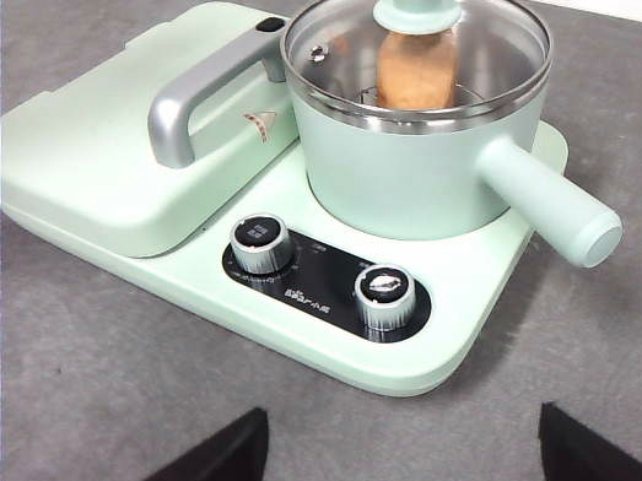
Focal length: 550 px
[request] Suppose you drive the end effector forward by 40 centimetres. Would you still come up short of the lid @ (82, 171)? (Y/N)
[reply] N
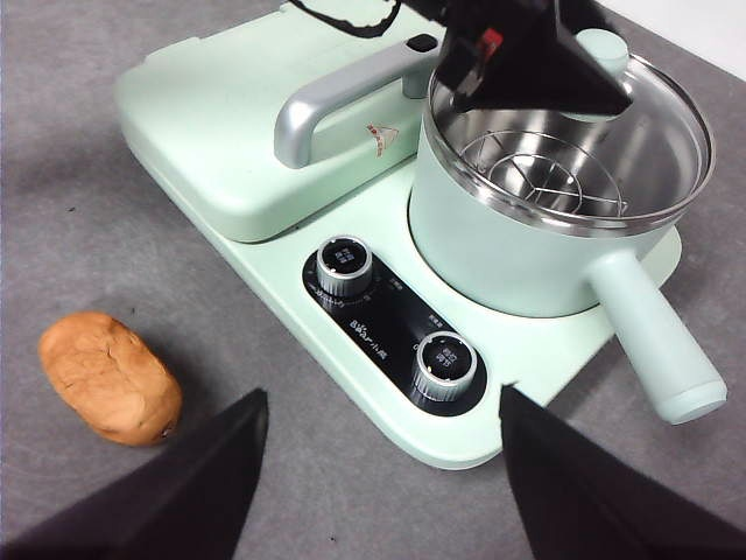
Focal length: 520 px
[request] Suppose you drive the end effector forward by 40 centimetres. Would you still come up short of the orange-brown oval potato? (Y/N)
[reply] N
